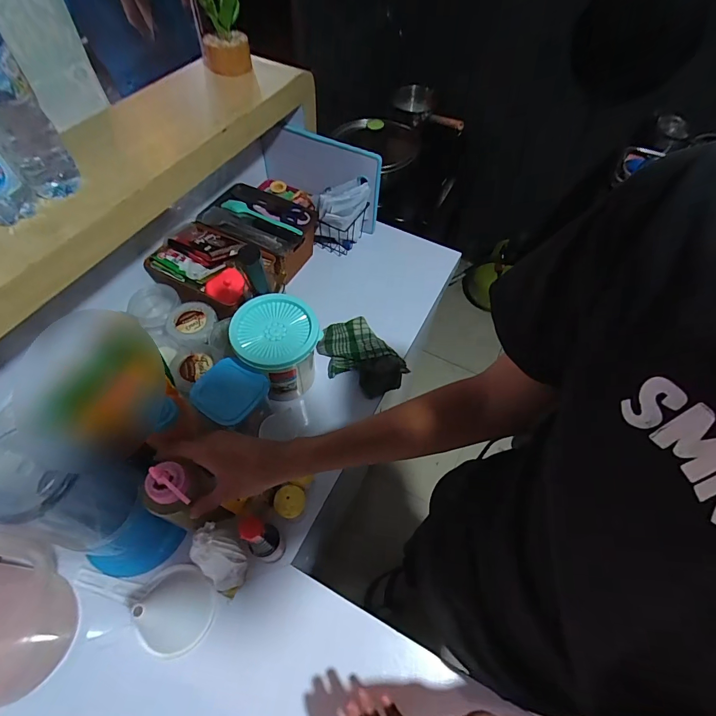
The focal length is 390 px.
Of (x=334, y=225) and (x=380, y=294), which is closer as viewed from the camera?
(x=334, y=225)

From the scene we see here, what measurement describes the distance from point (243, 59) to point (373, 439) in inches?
27.25

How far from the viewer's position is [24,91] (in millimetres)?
425

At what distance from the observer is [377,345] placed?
702mm

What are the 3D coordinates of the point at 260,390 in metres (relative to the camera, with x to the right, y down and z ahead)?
(-0.147, 0.049, 0.585)

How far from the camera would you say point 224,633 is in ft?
1.706

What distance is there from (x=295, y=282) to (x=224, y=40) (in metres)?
0.455

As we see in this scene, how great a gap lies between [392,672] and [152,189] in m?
0.734

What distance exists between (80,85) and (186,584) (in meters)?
0.797

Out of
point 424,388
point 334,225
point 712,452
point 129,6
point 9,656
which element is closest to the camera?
point 712,452

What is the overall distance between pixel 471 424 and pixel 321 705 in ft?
1.297

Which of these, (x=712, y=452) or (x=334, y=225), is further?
(x=334, y=225)

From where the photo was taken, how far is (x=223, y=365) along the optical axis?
0.595 m

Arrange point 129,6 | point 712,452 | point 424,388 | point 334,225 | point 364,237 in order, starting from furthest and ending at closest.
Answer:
point 424,388, point 129,6, point 364,237, point 334,225, point 712,452

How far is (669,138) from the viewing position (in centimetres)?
118.5

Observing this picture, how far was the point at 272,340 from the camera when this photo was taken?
0.595 metres

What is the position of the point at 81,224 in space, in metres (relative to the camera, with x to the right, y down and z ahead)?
(-0.348, -0.168, 0.488)

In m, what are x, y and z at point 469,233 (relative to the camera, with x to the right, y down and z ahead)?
(0.446, -0.499, 1.556)

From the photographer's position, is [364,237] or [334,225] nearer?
[334,225]

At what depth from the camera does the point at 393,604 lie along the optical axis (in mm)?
1155

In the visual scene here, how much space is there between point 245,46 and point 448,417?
28.36 inches

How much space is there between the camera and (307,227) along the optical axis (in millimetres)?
820

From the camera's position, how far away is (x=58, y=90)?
61.7 cm
